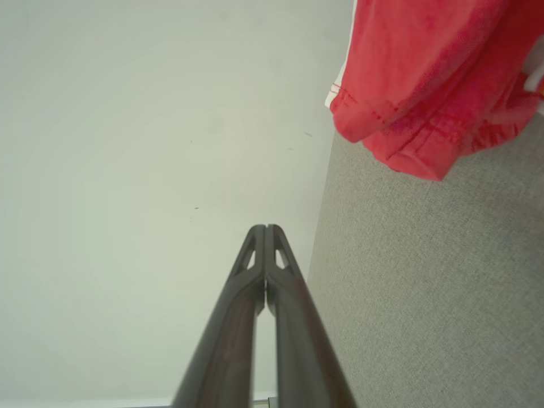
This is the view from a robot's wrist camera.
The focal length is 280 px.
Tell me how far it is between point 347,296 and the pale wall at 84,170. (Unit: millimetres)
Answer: 505 millimetres
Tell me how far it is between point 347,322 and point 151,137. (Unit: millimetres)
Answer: 440 millimetres
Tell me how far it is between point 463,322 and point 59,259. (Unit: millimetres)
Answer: 699 millimetres
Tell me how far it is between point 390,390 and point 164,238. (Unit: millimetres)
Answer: 489 millimetres
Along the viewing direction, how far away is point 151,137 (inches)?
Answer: 19.9 inches
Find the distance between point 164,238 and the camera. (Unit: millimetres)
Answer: 589 millimetres
